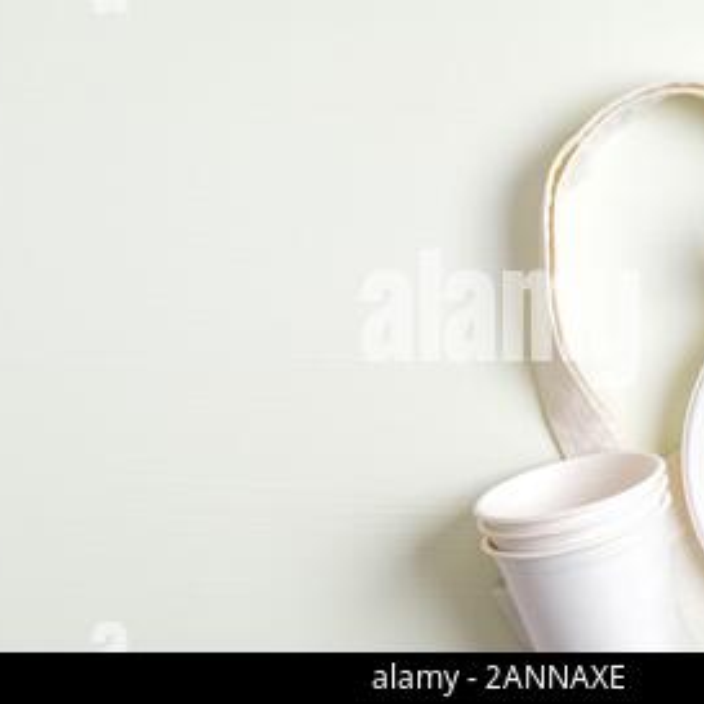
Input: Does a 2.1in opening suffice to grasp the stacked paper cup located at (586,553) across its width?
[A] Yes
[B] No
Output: B
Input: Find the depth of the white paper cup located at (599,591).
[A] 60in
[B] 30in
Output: B
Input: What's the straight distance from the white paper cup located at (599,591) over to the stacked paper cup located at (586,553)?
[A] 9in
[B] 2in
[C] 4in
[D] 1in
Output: D
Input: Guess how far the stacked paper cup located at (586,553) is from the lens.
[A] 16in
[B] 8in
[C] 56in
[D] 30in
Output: D
